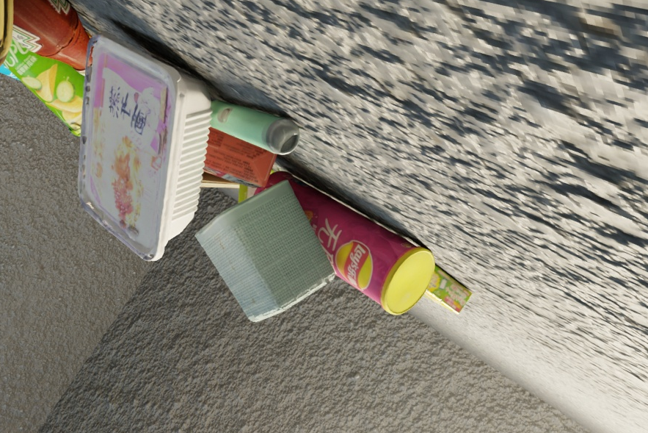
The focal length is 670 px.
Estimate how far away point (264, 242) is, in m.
0.641
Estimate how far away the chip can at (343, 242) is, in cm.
71.5
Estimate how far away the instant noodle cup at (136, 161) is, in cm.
59.6
